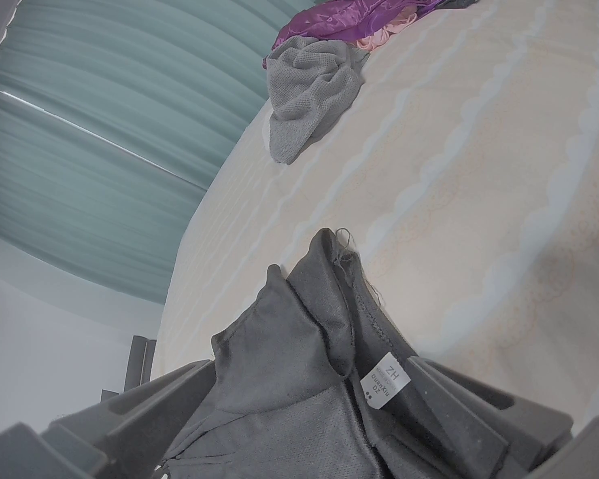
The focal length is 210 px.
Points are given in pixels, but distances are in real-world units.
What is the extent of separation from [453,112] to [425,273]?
12.9 cm

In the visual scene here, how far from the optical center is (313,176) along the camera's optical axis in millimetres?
246

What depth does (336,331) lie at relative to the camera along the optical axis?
0.119 metres

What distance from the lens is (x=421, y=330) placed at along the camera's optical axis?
93 mm

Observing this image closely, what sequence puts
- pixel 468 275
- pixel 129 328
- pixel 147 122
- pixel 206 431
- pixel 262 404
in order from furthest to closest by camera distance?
1. pixel 129 328
2. pixel 147 122
3. pixel 206 431
4. pixel 262 404
5. pixel 468 275

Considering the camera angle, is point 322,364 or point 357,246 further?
point 357,246

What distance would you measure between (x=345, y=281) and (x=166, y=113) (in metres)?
1.668

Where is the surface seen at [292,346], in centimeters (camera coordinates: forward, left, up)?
(13.7, 0.6, -7.6)

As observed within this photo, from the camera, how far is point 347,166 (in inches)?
7.97

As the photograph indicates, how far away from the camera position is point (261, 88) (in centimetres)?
124.2

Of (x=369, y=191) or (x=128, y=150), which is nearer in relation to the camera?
(x=369, y=191)

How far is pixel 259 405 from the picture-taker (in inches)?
5.26

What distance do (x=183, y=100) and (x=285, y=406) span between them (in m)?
1.672

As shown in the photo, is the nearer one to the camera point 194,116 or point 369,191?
point 369,191

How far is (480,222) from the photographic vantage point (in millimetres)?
91

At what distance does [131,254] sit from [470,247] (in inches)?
96.87

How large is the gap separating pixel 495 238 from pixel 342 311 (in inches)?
3.75

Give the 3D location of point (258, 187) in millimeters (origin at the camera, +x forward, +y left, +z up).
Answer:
(397, 79, 99)

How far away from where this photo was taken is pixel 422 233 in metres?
0.116

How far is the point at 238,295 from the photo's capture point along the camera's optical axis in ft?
0.902

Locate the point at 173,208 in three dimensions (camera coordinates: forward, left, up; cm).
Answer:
(159.2, 104.9, 27.5)

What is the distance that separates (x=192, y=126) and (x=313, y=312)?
1.603 metres

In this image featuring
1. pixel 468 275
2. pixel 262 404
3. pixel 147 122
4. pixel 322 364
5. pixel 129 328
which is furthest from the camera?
pixel 129 328
